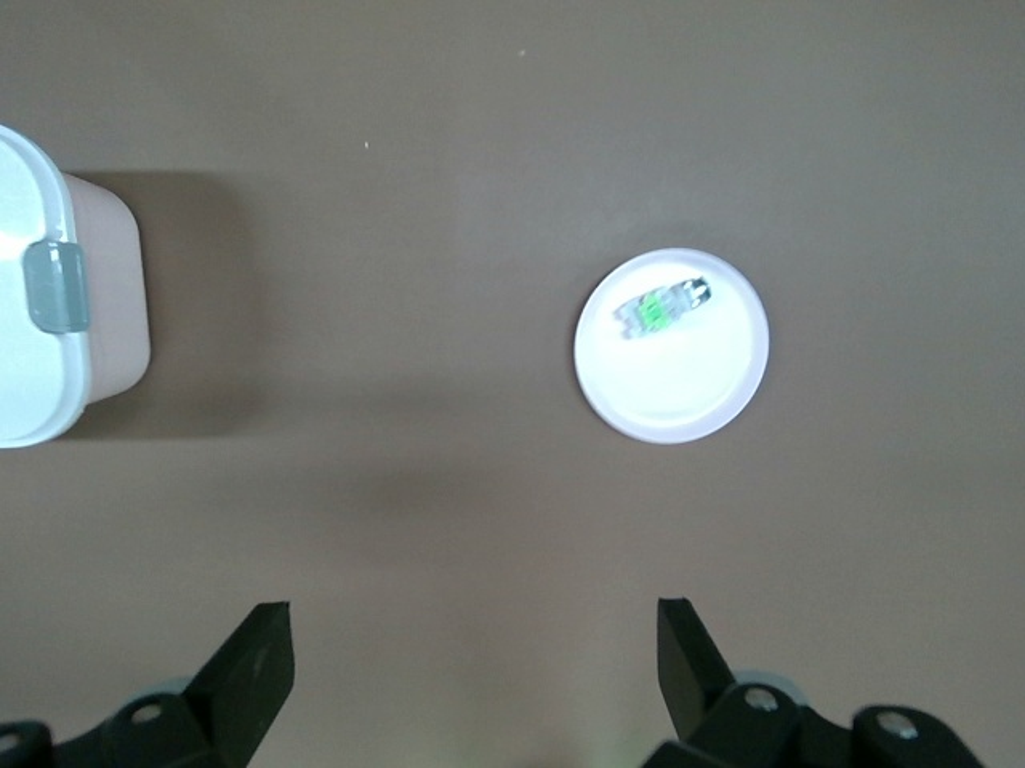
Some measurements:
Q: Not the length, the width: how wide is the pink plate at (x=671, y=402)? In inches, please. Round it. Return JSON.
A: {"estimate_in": 7}
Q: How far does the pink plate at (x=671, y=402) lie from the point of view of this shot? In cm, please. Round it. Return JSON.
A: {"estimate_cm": 61}
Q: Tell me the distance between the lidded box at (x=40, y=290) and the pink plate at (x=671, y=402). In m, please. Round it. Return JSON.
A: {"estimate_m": 0.53}
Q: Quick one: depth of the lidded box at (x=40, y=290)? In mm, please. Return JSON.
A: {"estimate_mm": 441}
